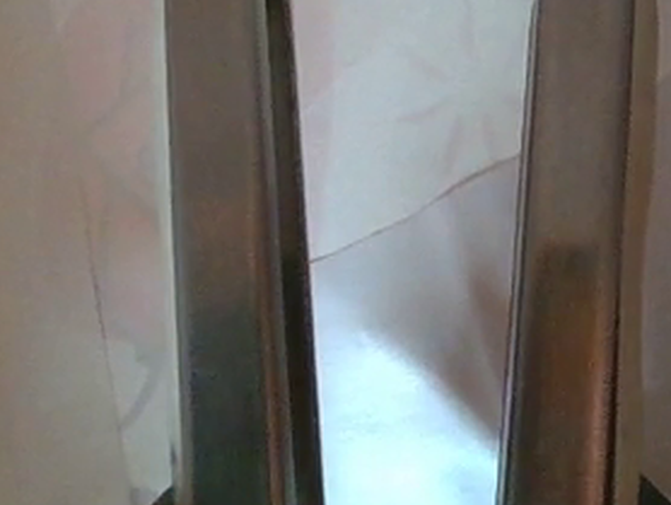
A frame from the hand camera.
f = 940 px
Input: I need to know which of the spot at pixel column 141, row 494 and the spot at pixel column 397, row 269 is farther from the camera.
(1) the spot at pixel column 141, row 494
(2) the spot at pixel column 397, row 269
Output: (1)
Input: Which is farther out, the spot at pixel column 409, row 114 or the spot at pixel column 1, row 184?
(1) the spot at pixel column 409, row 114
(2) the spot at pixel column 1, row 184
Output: (2)
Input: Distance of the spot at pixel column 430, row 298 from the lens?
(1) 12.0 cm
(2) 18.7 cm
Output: (2)
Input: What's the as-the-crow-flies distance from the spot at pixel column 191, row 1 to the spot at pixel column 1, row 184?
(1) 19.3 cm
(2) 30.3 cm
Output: (1)
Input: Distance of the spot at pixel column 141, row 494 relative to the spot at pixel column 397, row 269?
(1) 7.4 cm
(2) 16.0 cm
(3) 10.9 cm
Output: (3)
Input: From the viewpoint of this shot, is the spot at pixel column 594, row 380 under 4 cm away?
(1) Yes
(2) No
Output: (2)
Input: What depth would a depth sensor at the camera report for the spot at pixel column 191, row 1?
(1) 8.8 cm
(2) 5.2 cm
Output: (1)
